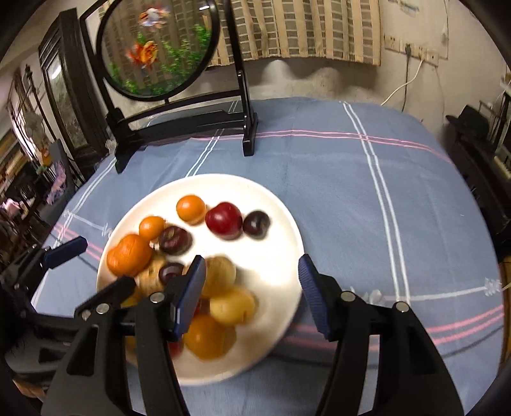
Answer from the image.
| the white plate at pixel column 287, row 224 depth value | 0.20m. |
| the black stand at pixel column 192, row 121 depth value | 0.38m. |
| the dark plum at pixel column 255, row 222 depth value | 0.21m. |
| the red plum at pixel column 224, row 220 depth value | 0.21m. |
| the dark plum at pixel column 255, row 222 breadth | 0.03m. |
